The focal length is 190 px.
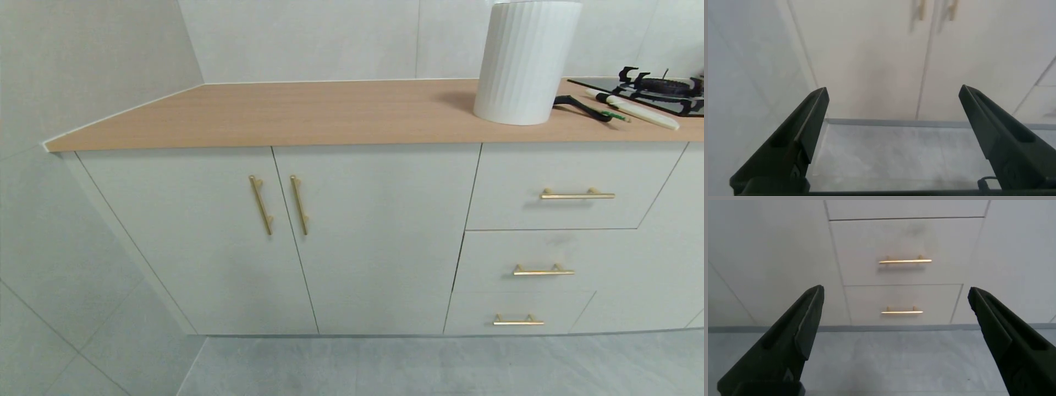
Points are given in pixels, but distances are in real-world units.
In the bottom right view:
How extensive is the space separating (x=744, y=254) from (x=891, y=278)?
0.459 metres

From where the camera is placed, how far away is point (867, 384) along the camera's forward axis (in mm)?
703

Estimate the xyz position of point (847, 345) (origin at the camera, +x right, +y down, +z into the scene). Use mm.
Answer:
(-143, 199, 808)

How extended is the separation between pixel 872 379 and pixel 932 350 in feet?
0.868

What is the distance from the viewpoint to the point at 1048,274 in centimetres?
62.8

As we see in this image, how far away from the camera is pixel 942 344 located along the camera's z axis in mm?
797

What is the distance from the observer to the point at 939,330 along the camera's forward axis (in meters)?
0.846

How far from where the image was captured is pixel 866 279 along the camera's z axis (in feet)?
2.115

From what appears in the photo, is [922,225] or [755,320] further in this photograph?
[755,320]

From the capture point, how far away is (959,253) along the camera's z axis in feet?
1.884

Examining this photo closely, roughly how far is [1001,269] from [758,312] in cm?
92.0

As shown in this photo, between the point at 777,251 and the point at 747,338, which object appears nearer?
the point at 777,251

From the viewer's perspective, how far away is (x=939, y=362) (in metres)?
0.745

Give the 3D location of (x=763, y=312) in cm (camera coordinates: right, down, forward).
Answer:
(-48.0, 5.6, 77.6)

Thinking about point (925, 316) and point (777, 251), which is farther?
point (925, 316)

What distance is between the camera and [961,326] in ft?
2.804

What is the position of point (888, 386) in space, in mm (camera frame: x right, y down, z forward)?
(24, 324, 698)

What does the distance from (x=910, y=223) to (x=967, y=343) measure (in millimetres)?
559

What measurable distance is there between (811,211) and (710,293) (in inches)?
21.51

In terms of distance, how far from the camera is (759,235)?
52.9cm

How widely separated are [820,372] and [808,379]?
48 millimetres
